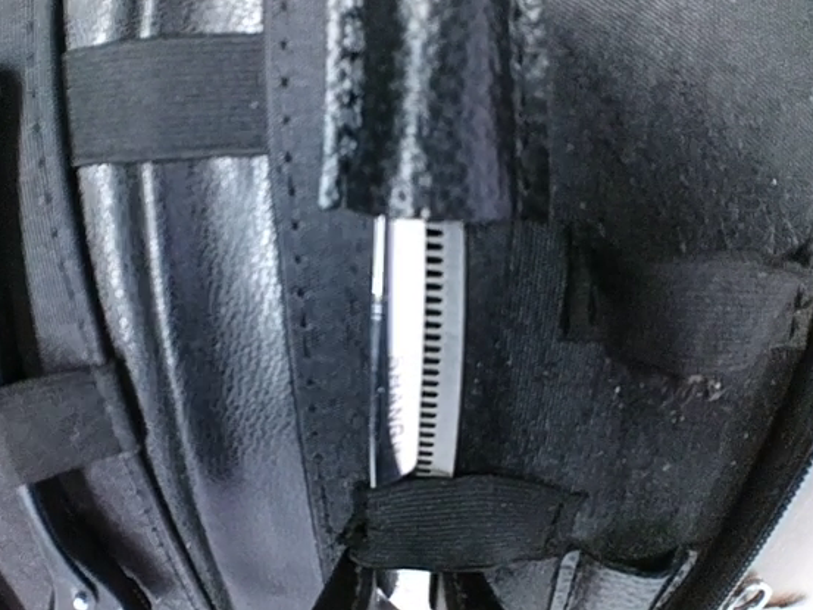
> Going sideways, which direction moves the gripper away from the elastic strap located at [465, 519]: right or left? Return JSON.
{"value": "left"}
> camera frame: the location of the elastic strap located at [465, 519] relative to the textured pocket located at [428, 81], as left/right, up/down, forward/back distances? I need it in meters. Count right and up and forward as positive. Return JSON.
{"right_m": 0.008, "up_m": -0.069, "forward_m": 0.023}
